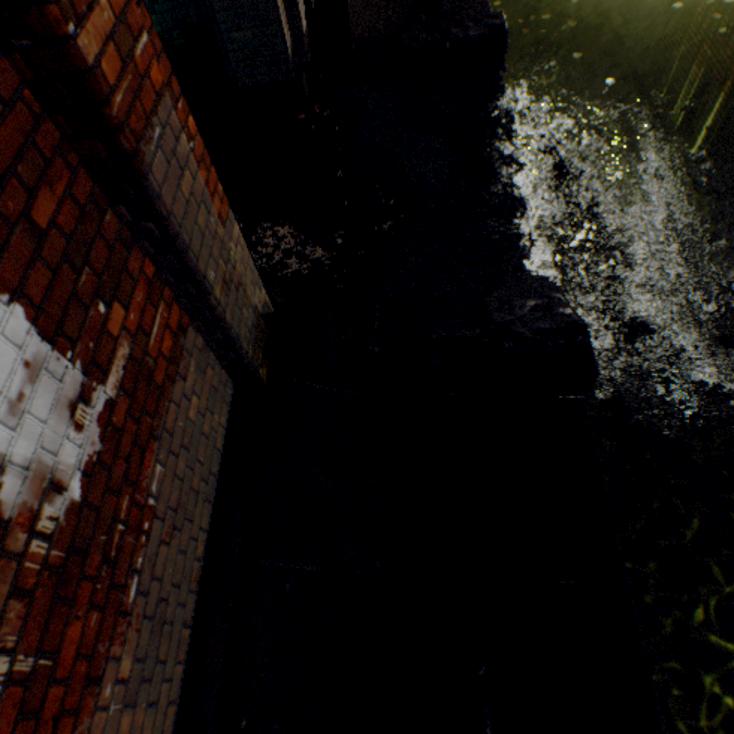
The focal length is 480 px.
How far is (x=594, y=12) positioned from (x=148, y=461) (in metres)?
18.6

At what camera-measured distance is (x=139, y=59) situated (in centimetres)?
177

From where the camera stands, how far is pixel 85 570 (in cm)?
153

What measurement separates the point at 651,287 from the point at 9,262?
36.9ft

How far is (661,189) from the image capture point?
11180mm

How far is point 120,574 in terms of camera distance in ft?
5.62

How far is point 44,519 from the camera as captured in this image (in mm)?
1374

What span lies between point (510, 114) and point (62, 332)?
5403mm

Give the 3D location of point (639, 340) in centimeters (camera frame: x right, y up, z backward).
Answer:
(525, 46, -991)

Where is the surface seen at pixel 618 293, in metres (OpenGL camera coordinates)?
(5.02, 1.41, -10.32)

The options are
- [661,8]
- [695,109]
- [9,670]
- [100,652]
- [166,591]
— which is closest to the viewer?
[9,670]

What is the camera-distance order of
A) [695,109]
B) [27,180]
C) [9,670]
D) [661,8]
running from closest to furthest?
[9,670]
[27,180]
[695,109]
[661,8]

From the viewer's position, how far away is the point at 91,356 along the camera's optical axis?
1.67m

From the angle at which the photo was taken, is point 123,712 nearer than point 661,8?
Yes

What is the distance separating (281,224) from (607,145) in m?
10.5

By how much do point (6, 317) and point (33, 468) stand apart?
1.49 ft

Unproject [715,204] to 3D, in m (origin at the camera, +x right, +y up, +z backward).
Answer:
(7.01, 3.23, -10.69)

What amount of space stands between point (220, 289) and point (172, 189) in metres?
0.57

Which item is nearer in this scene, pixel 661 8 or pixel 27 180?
pixel 27 180

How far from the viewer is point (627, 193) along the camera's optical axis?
1150 cm

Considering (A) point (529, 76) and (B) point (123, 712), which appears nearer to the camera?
(B) point (123, 712)

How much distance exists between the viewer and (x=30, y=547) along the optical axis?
4.30 feet

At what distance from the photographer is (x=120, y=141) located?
65.2 inches
